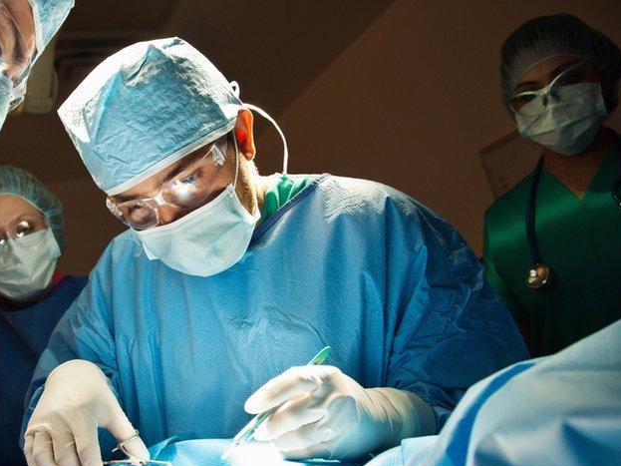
### What depth does the camera see the eyeglasses @ (174,190) at?
Options: 10.33 m | 5.10 m | 2.52 m | 1.24 m
1.24 m

### Straight-line distance, the white latex glove @ (335,415) to the surgical mask @ (203,235)?
Options: 0.19 m | 0.32 m
0.32 m

### Of the white latex glove @ (335,415) and the blue surgical cap @ (148,112), which one is farther from the camera?
Options: the blue surgical cap | the white latex glove
the blue surgical cap

### How far apart are the eyeglasses @ (174,190) and the blue surgical cap @ (148,112) in real space, point to point?
Options: 0.19 m | 0.60 m | 0.10 m | 0.34 m
0.10 m

### What distance is the surgical mask @ (203,235) from the camera at?
Options: 0.76 m | 1.25 m
1.25 m

### Estimate depth: pixel (305,204).
Options: 4.09 m | 1.90 m | 2.79 m | 1.29 m
1.29 m

### Estimate depth: pixel (175,66).
Options: 0.84 m | 2.74 m | 1.24 m | 1.84 m
1.24 m

